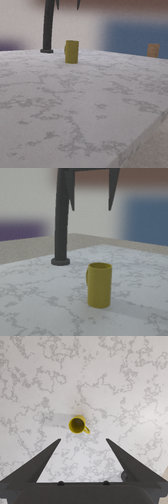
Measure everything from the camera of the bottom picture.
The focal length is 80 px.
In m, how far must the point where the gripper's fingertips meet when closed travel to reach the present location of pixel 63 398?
0.303

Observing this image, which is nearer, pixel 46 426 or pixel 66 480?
pixel 46 426

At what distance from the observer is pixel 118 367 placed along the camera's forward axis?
1.252ft

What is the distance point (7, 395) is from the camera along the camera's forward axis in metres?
0.416

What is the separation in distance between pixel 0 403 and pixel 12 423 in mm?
120

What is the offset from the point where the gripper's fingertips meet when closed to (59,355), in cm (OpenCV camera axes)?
(-11.4, -34.8, 21.3)

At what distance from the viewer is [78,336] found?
367 mm

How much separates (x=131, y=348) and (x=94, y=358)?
17.2cm

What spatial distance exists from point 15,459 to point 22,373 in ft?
1.574

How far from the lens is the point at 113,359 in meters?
0.378

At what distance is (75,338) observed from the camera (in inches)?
14.54

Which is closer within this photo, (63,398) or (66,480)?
(63,398)

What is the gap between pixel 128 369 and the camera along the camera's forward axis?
0.382 metres

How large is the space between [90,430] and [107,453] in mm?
164

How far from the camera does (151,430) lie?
1.382 feet

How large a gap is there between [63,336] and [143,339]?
14.37 inches

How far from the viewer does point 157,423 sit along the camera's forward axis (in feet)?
1.362

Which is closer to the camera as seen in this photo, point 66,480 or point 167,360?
point 167,360

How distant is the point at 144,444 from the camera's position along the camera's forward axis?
0.434 meters

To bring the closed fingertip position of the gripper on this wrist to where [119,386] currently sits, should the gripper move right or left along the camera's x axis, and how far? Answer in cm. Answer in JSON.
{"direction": "right", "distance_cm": 17.5}

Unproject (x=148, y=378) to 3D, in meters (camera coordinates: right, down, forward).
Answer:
(0.312, -0.198, 0.385)

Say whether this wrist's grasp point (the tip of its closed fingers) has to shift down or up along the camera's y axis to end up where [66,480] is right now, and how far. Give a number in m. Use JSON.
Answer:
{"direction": "down", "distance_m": 0.322}

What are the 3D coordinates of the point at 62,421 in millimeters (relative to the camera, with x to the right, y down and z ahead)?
(-113, 9, 428)

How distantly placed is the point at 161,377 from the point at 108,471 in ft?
1.840

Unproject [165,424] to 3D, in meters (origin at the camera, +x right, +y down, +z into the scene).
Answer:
(0.424, 0.026, 0.415)
